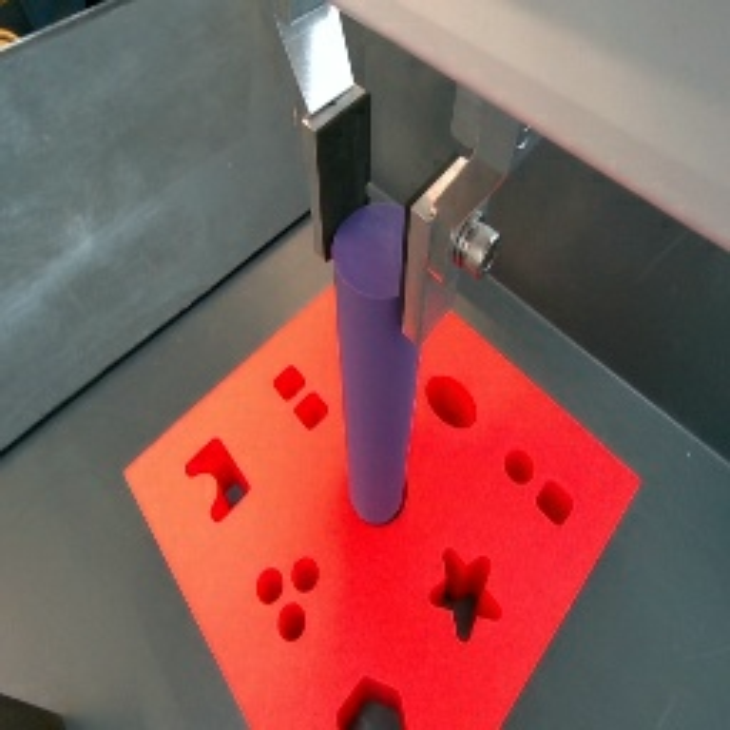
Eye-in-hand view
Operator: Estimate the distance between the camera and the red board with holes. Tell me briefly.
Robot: Roughly 23.6 cm from the viewpoint.
